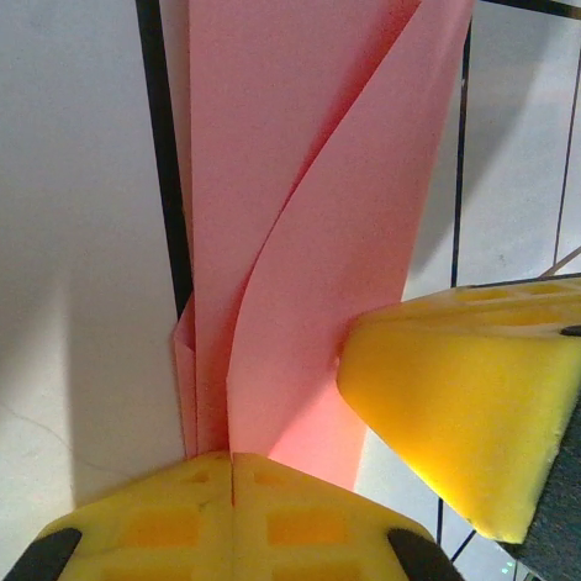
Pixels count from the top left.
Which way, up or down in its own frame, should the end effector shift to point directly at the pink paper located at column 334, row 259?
up
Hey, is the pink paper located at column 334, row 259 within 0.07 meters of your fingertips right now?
yes
